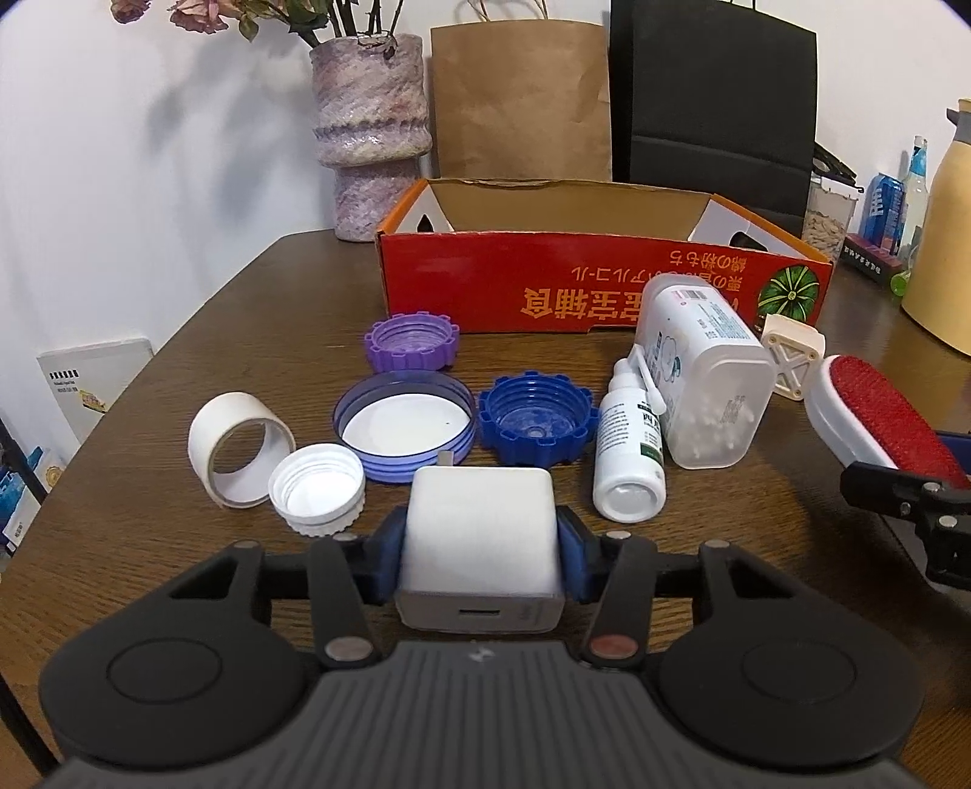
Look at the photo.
From the camera's view, which of the two is not the rightmost: the white cap near (316, 489) or the blue lid near (537, 419)?
=> the white cap
If this photo were flipped top-to-bottom, on which side would the white cap near (316, 489) appear, right or left?
=> left
